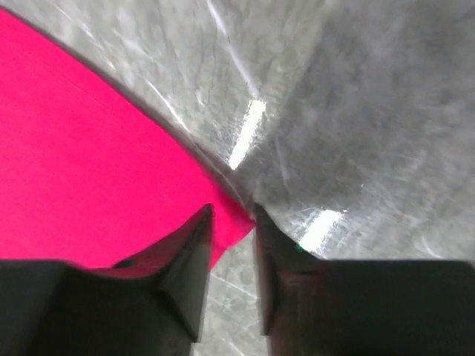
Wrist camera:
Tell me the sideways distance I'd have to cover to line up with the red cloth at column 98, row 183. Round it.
Left by 9 centimetres.
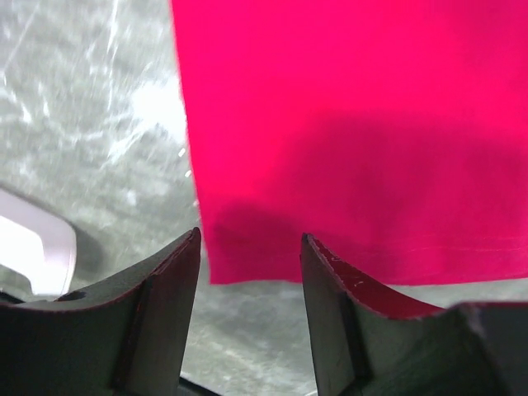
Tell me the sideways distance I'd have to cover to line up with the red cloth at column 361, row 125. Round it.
Right by 5 centimetres.
